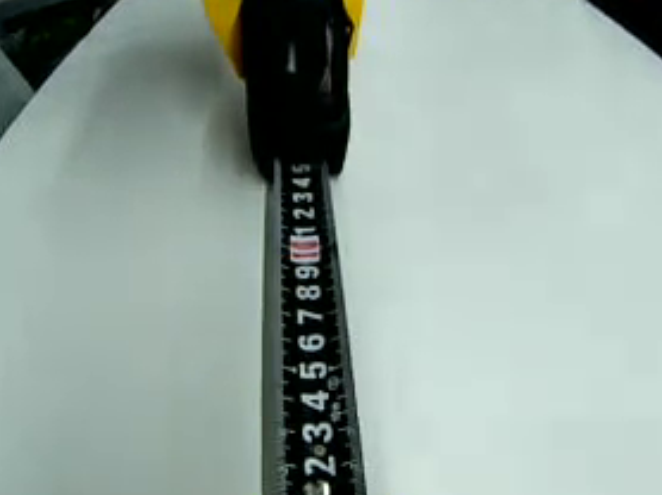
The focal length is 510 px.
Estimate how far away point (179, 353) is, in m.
0.165
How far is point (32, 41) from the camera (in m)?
1.202
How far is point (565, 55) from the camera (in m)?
0.339
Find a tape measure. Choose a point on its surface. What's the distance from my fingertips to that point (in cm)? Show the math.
Where the fingertips would meet: at (340, 491), depth ≈ 12.5 cm
Tape measure: at (315, 477), depth ≈ 12.3 cm
Forward = object depth − fingertip depth = 12.3 − 12.5 = -0.2 cm
Right of the fingertips ≈ -0.7 cm
Down from the fingertips ≈ -0.5 cm
Straight-line distance = √(forward² + right² + down²) = √((-0.2)² + (-0.7)² + (-0.5)²) = 0.9 cm
